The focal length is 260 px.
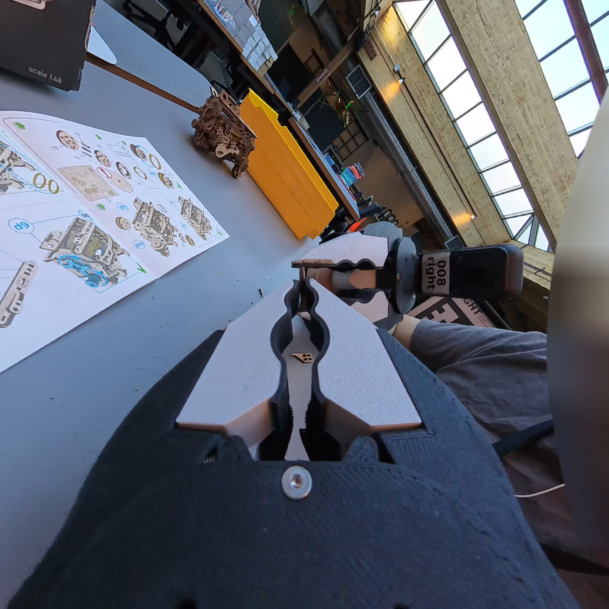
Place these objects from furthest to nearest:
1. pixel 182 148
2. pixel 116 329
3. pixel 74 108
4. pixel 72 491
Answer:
pixel 182 148, pixel 74 108, pixel 116 329, pixel 72 491

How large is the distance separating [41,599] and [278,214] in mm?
581

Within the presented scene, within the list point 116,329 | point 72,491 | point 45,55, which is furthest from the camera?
point 45,55

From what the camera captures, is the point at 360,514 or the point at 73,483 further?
the point at 73,483

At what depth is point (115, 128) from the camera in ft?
0.873

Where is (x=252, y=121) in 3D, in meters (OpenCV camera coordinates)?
(-0.102, -0.356, 0.497)

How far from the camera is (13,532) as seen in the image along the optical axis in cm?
9.4

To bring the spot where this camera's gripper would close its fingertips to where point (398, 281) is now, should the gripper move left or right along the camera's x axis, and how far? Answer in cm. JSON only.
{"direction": "right", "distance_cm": 8.6}

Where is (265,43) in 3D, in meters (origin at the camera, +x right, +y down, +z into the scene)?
(-0.399, -2.658, 2.600)

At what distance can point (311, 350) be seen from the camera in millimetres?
363

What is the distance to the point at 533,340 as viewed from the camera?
1.141 ft

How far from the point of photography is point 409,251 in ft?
0.805

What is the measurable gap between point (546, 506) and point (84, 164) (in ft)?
1.594

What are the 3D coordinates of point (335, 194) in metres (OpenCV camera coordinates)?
(0.211, -0.747, 1.742)

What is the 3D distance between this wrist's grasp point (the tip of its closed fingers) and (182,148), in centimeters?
34.2

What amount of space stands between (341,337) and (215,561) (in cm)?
6.5

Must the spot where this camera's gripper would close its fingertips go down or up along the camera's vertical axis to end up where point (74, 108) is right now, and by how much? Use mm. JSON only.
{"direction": "up", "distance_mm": 162}

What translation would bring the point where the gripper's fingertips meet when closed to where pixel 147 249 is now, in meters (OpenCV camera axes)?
(-0.130, -0.031, 0.059)

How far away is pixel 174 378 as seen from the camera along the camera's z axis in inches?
3.04

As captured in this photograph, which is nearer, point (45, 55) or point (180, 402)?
point (180, 402)

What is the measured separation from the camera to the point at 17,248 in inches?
5.45

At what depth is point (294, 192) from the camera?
1.777 feet

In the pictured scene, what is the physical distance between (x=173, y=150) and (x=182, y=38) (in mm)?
3098

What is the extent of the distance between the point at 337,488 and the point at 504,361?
377 mm

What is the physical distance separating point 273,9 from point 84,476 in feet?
24.433

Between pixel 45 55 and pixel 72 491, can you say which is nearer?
pixel 72 491

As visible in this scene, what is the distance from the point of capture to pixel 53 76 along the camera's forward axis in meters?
0.206
